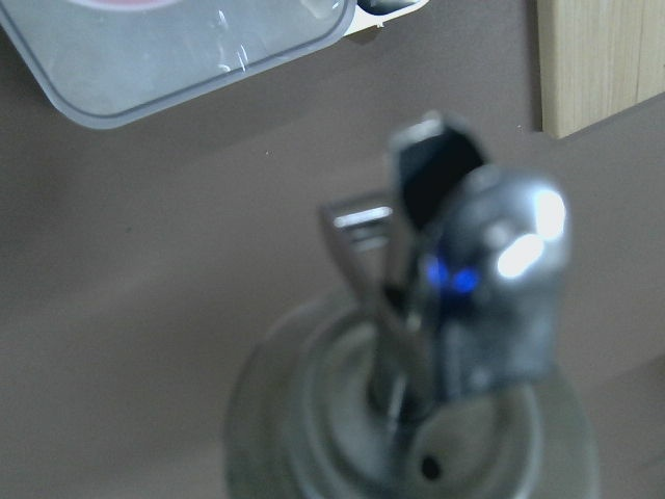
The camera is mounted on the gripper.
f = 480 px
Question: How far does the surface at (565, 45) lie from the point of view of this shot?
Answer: 11.6 in

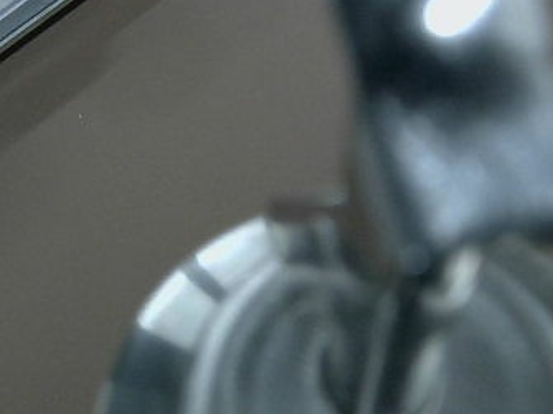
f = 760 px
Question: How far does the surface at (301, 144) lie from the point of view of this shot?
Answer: 16.7 in

